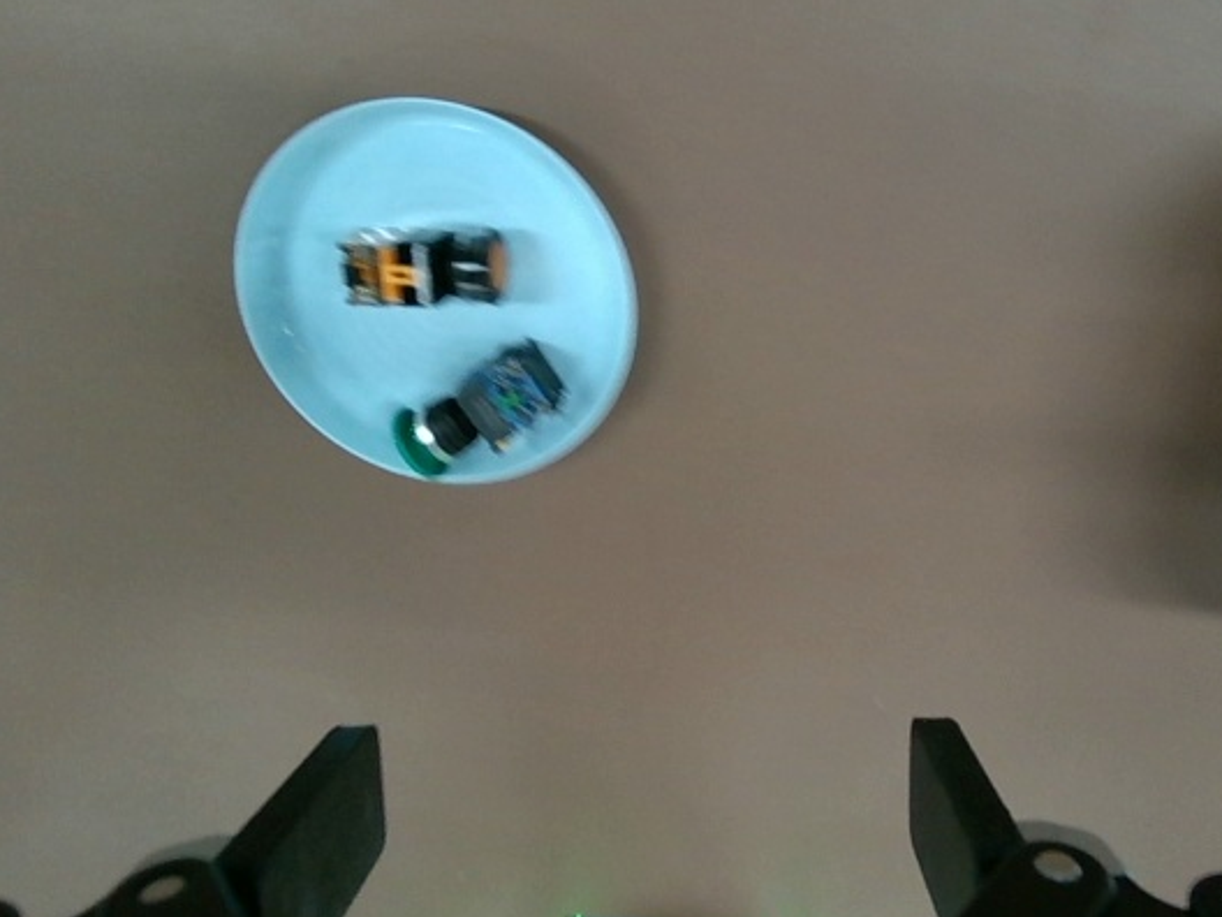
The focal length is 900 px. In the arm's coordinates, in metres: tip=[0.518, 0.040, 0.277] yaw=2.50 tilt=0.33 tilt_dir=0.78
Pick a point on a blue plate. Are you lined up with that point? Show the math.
Blue plate: pixel (385, 163)
Going straight down, the gripper lands at: (713, 284)
Error right in the picture ≈ -0.148 m
Error up in the picture ≈ 0.060 m
Picture right, in the arm's axes = (cos(yaw), sin(yaw)) = (cos(2.50), sin(2.50)) = (-0.801, 0.598)
Picture up, in the arm's axes = (-sin(yaw), cos(yaw)) = (-0.598, -0.801)
Move = error right × picture right + error up × picture up = -0.148 × (-0.801, 0.598) + 0.060 × (-0.598, -0.801) = (0.083, -0.137) m
New position = tip + move = (0.518, 0.040) + (0.083, -0.137) = (0.601, -0.097) m
Length of the move = √(0.083² + (-0.137)²) = 0.160 m
Lined up (within 0.02 m)? 0.160 ≥ 0.02, so no
